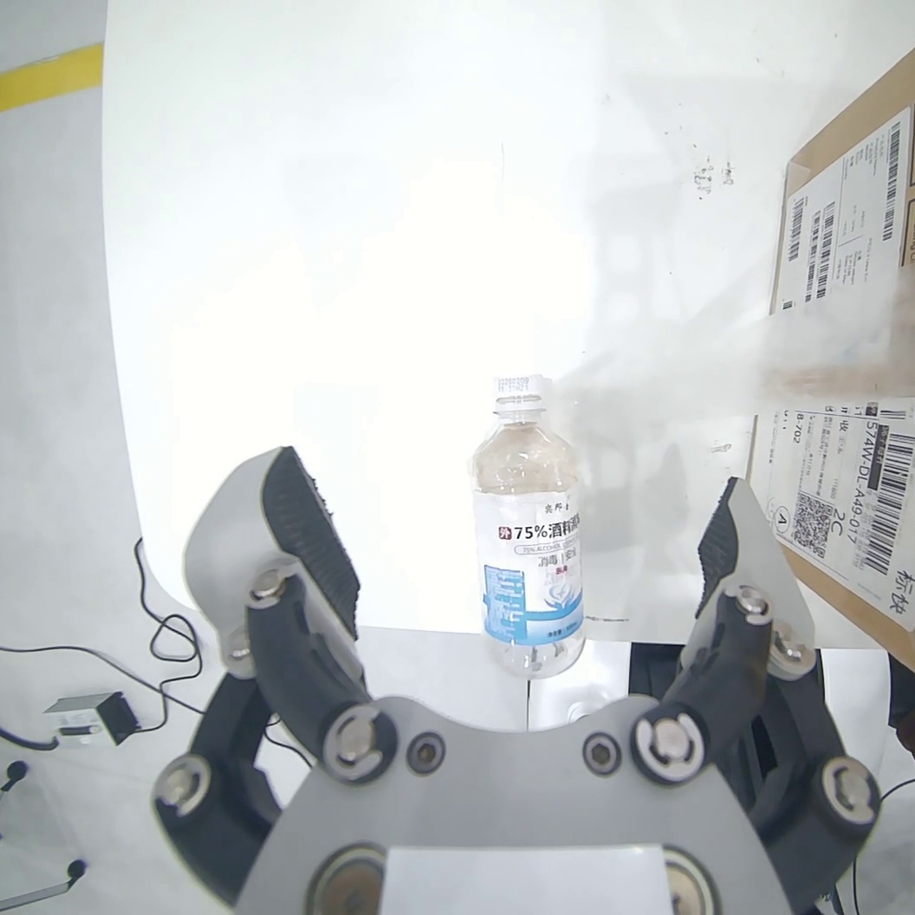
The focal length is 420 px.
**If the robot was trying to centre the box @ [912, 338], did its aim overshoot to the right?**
No.

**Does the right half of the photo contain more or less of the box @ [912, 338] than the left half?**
More.

